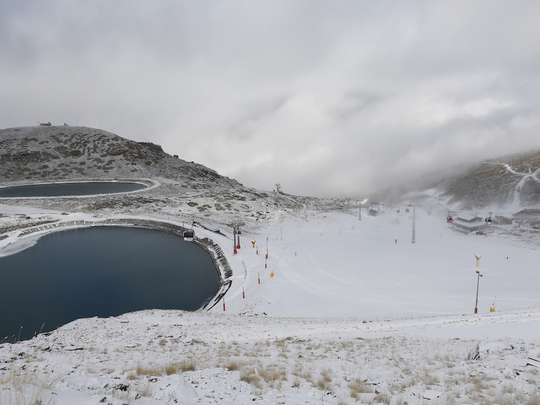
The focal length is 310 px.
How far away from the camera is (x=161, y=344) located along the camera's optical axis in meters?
14.2

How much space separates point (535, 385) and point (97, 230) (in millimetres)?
65348

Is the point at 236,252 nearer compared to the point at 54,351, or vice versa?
the point at 54,351

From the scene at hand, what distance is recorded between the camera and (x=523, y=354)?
28.4 ft

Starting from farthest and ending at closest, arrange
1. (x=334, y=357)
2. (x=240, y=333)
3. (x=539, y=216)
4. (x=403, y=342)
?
(x=539, y=216) → (x=240, y=333) → (x=403, y=342) → (x=334, y=357)

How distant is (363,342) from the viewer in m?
13.6

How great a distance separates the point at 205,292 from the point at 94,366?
28.2m

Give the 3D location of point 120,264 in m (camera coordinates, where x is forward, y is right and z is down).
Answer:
(45.15, -19.89, 8.57)

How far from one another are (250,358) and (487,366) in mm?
7550

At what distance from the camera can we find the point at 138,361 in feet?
33.0

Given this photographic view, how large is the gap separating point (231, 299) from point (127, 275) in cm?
1658

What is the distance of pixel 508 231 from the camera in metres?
55.4

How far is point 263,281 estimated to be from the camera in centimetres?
3568

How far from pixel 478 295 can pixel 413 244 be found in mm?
23275

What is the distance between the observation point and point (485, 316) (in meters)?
18.6

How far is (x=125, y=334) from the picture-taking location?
58.2ft

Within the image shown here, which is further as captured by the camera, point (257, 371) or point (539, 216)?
point (539, 216)

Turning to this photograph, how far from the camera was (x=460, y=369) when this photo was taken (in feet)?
27.5

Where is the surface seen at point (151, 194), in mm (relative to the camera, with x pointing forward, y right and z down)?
(81326, -28638, -1773)

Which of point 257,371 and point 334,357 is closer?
point 257,371

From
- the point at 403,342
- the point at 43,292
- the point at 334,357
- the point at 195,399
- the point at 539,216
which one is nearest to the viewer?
the point at 195,399

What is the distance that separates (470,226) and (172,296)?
6614cm

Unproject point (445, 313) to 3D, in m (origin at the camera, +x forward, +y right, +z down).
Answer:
(23.88, 14.60, 9.20)
